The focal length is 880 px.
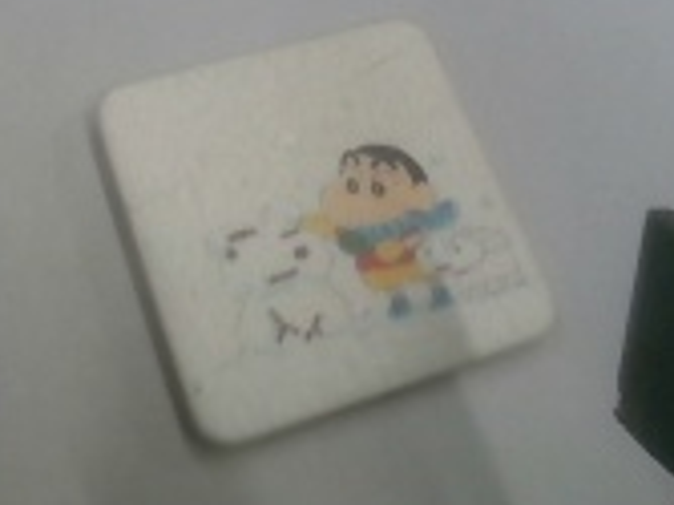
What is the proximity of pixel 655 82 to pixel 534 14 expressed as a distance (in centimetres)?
2.5

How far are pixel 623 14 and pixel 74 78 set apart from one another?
103 mm

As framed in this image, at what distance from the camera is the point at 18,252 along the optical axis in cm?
13.1

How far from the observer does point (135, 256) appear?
0.136 metres

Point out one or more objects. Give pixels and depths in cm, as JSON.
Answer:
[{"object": "tile", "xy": [320, 232], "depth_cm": 14.3}]

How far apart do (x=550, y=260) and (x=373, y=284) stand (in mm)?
31

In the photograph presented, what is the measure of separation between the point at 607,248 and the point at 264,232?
58 mm

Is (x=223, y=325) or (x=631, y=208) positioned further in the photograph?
(x=631, y=208)

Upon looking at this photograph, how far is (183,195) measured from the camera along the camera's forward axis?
13.9 cm

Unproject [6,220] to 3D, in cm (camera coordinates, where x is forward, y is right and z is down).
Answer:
(13.2, -5.2, -0.5)

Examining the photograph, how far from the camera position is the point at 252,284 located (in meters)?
0.137

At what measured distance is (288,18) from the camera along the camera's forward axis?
15.4cm

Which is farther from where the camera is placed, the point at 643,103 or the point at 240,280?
the point at 643,103

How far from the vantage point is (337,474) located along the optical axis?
133mm

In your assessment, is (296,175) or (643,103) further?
(643,103)

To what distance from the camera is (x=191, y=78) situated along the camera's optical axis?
145mm

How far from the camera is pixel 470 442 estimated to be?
13.8 cm

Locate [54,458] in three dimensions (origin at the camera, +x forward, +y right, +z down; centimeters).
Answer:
(12.4, -4.1, 3.0)
